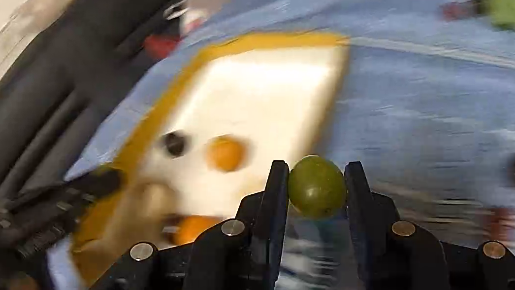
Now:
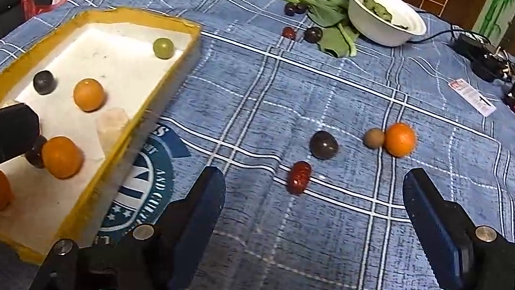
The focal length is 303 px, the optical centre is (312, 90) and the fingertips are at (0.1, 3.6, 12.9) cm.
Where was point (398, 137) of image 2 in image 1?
out of view
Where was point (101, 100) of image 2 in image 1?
[243, 154]
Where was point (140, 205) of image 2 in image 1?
out of view
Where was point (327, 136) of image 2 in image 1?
out of view
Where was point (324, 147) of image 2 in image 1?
out of view
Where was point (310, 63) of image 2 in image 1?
[481, 49]
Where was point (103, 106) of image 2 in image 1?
[246, 162]
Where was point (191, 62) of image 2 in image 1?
[338, 83]
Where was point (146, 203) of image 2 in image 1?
out of view
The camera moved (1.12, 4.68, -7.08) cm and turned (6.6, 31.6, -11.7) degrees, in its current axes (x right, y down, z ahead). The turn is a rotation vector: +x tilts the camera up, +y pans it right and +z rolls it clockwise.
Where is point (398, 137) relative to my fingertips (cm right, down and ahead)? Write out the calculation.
In image 1: out of view, so can't triangulate
Depth ≈ 29.5 cm
Right of the camera ≈ 8.6 cm
Down from the camera ≈ 4.7 cm
Offset = (right, down, depth) - fingertips = (8.6, 4.7, 29.5) - (0.1, 3.6, 12.9) = (8.5, 1.1, 16.6) cm
If I closed now, would that point be between the fingertips? no
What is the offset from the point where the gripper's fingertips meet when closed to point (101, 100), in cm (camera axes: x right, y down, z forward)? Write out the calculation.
In image 1: (243, 154)
Lens distortion: too large to triangulate
Depth ≈ 24.4 cm
Right of the camera ≈ -20.8 cm
Down from the camera ≈ 0.9 cm
Offset = (right, down, depth) - fingertips = (-20.8, 0.9, 24.4) - (0.1, 3.6, 12.9) = (-20.9, -2.7, 11.5) cm
If I closed now, would that point be between the fingertips? no
